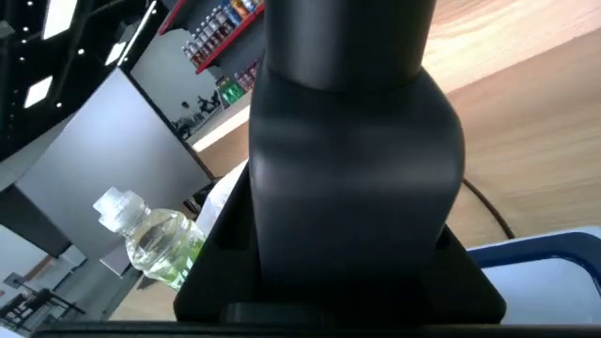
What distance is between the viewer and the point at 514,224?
27.2cm

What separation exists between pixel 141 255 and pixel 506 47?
49.1 centimetres

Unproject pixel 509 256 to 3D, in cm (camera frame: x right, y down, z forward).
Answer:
(12.1, 5.1, 17.9)

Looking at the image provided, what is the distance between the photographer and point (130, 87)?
0.578 meters

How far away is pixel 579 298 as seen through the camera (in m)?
0.145

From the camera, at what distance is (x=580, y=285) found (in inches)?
5.83

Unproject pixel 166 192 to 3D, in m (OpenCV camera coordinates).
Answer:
(-0.315, 0.055, 0.726)

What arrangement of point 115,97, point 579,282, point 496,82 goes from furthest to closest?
1. point 115,97
2. point 496,82
3. point 579,282

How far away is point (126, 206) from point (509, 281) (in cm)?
29.6

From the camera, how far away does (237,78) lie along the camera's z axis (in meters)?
2.654

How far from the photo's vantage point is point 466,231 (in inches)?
11.62

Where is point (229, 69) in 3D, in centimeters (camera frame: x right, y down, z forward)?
(-61.1, -85.9, 266.2)

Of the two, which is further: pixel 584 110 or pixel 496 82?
pixel 496 82

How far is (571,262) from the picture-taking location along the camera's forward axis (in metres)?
0.157

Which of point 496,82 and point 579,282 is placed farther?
point 496,82

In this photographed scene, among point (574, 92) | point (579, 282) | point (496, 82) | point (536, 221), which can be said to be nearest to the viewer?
point (579, 282)

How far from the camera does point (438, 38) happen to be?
42.3cm

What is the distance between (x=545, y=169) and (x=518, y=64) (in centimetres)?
18.7

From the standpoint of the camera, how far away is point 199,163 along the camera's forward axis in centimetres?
64.4

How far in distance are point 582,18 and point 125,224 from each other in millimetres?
535

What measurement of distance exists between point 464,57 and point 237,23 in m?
2.143

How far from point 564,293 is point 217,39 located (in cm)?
256.5
